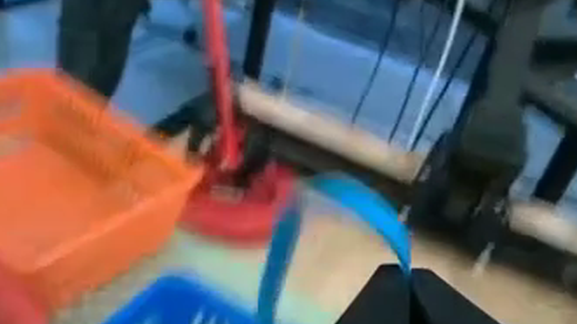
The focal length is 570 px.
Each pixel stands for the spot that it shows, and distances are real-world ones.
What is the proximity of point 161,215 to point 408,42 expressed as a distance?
281.0cm

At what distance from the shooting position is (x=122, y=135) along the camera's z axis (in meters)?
0.36

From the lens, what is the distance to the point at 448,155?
2.019 ft

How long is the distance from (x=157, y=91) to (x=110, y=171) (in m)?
1.94

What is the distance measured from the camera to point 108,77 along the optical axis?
166.1cm

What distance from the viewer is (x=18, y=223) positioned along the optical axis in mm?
367

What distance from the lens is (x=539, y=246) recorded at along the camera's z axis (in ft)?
2.06

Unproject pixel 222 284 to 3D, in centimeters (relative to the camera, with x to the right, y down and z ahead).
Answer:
(-6.2, 11.7, 54.0)

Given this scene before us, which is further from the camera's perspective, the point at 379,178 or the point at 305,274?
the point at 379,178

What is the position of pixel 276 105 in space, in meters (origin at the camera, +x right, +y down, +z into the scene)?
(-0.015, -0.081, 0.825)

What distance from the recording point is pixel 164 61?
8.096 feet

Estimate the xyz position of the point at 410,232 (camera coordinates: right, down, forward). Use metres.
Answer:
(0.145, 0.084, 0.654)

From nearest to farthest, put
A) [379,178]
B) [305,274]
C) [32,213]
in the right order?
[32,213], [305,274], [379,178]

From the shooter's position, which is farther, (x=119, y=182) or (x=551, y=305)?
(x=551, y=305)

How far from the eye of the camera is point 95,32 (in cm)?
155.5

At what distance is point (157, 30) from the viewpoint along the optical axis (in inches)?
105.61

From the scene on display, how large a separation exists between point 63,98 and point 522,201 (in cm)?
56.5

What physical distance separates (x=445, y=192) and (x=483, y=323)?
58.1 centimetres

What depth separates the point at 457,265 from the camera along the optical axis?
615 mm

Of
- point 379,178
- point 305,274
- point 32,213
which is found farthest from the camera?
point 379,178

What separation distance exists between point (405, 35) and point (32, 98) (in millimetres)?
2769

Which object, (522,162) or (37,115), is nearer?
(37,115)

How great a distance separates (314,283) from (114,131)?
27.9cm
